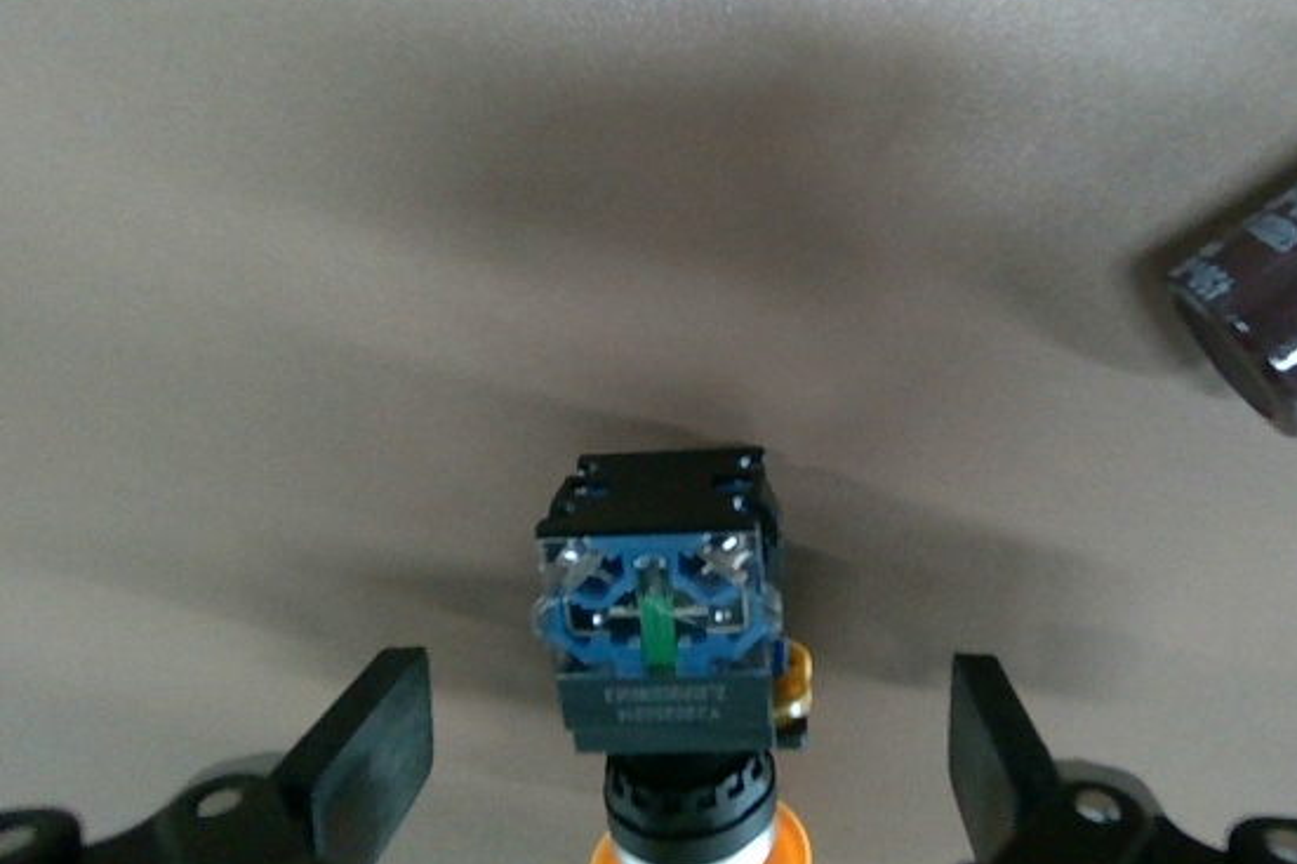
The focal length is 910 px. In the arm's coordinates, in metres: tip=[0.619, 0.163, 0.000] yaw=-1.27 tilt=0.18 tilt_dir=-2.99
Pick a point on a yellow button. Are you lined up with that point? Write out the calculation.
Yellow button: pixel (681, 721)
Spot straight below the gripper: (699, 676)
Gap right in the image ~ 0.000 m
Gap up in the image ~ 0.009 m (measured in the arm's xy plane; from this camera angle, the point appears below the landing spot)
Image right, in the arm's axes = (cos(yaw), sin(yaw)) = (cos(-1.27), sin(-1.27)) = (0.296, -0.955)
Image up, in the arm's axes = (-sin(yaw), cos(yaw)) = (0.955, 0.296)
Move = gap right * image right + gap up * image up = 0.000 * (0.296, -0.955) + 0.009 * (0.955, 0.296) = (0.009, 0.003) m
Target = tip + move = (0.619, 0.163) + (0.009, 0.003) = (0.628, 0.166) m
Length of the move = sqrt(0.009**2 + 0.003**2) = 0.009 m
Lined up (within 0.02 m)? 0.009 < 0.02, so yes
